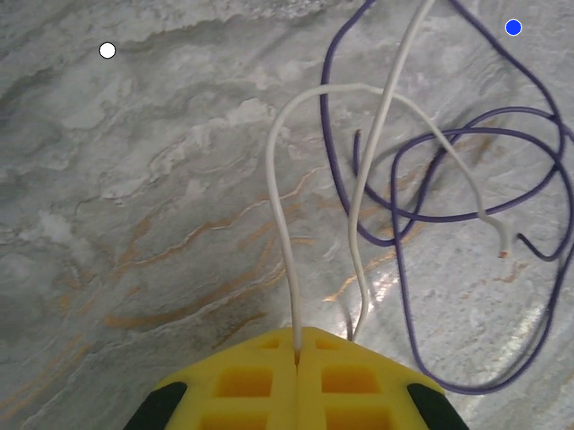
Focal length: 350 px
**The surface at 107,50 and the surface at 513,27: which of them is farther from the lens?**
the surface at 513,27

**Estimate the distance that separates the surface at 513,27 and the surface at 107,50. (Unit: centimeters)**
14.3 cm

